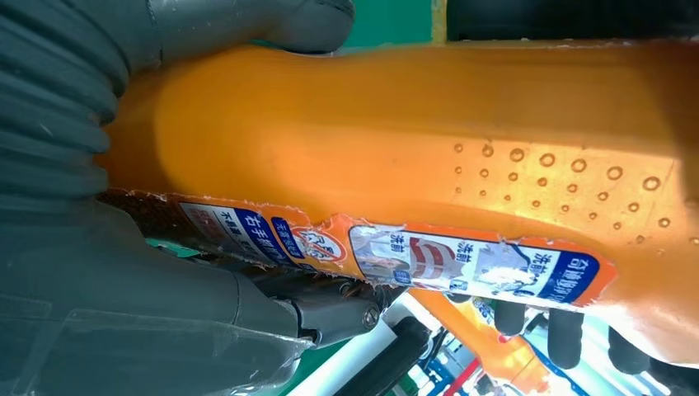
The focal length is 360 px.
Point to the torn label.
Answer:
[396, 252]

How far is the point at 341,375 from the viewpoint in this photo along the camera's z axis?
0.702 m

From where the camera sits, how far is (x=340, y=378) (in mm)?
700

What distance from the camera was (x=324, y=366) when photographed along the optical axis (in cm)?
68.7
